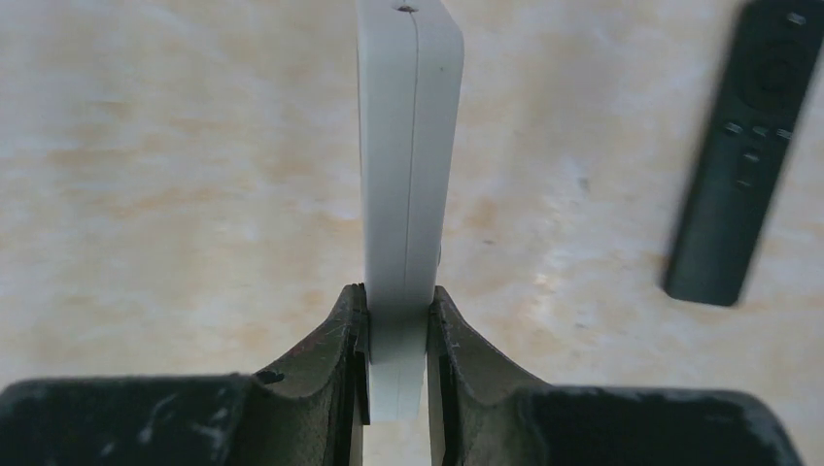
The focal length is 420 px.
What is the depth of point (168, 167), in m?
0.24
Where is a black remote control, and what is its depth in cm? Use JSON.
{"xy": [776, 43], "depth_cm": 19.4}
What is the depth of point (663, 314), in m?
0.24
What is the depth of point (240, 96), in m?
0.23
